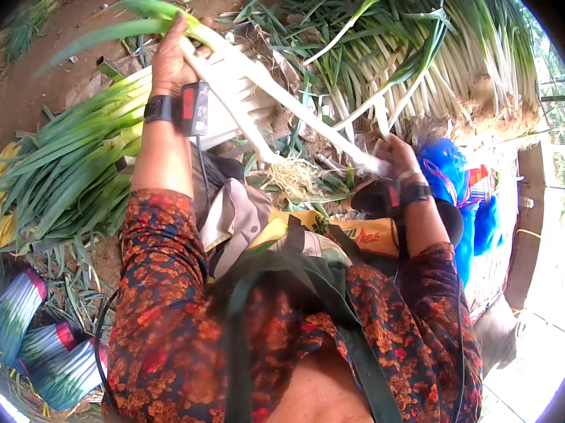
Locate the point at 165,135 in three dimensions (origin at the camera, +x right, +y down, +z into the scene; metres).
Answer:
(-0.145, -0.097, 0.232)

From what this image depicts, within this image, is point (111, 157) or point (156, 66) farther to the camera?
point (111, 157)

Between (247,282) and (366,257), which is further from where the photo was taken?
(366,257)

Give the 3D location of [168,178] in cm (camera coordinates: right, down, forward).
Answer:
(-14.0, -4.2, 24.1)

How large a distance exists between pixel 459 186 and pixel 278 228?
2.362 ft

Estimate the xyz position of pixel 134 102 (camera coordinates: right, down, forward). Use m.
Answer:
(-0.321, -0.245, 0.352)

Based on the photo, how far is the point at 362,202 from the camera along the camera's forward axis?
691 millimetres

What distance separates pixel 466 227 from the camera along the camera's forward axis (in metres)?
0.621

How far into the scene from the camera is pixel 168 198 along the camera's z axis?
239 millimetres

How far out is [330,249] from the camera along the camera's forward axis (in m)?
0.375

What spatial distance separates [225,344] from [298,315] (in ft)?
0.280

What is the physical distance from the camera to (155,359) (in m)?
0.111

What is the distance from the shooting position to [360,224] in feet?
1.712

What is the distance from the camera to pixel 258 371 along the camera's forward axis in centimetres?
13.8

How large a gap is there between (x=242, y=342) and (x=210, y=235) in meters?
0.197

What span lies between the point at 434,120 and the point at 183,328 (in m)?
0.910

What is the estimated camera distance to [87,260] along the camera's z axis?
0.488m

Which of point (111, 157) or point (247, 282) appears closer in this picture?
point (247, 282)

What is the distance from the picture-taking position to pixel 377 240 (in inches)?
16.88

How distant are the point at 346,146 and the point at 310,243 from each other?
0.617 ft

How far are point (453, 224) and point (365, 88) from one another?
623 millimetres
